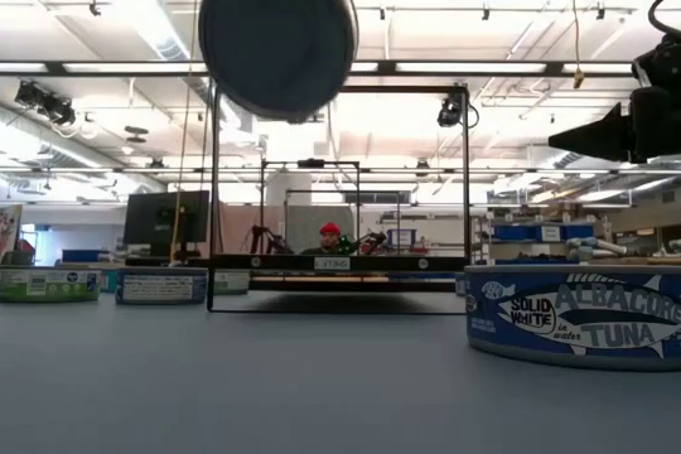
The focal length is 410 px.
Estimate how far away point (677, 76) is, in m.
0.399
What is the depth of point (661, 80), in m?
0.410
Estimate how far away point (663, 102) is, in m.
0.361
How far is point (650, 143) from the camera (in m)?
0.368
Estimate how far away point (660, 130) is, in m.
0.364
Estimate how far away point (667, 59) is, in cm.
39.6
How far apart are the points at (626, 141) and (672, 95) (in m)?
0.058
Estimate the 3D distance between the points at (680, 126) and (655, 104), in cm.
7.3
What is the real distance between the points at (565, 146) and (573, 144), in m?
0.008
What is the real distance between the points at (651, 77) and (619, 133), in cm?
6.3
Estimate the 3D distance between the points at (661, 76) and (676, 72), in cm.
1.2
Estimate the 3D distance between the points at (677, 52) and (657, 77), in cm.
2.8
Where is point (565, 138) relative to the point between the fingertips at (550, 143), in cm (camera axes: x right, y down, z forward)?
0.8, -0.2, -1.8
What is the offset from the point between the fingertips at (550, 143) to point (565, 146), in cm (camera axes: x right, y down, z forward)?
0.9, 0.8, -1.7
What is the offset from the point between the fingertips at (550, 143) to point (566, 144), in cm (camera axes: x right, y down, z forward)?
0.9, 0.5, -1.8
